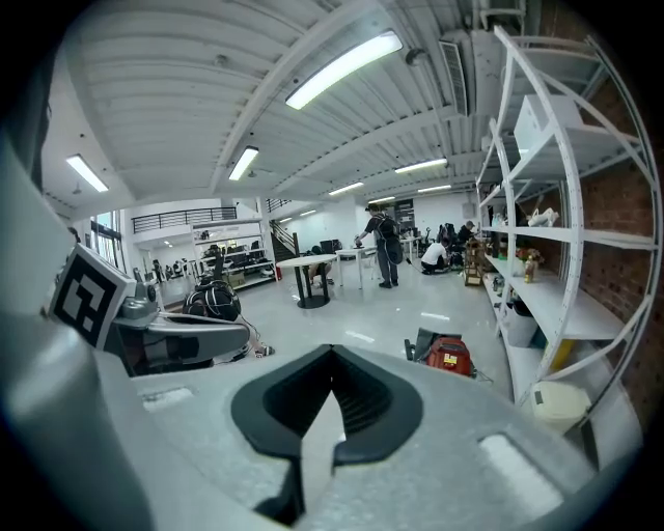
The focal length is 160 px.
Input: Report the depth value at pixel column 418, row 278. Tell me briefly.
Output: Maybe 10.0 ft.
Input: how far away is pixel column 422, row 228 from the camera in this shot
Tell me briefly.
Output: Approximately 15.7 ft.
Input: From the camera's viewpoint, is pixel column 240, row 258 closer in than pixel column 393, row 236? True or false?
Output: false
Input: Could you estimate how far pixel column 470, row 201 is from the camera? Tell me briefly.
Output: 13.9 ft from the camera.
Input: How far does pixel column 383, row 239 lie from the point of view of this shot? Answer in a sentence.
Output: I'd say 8.7 ft.
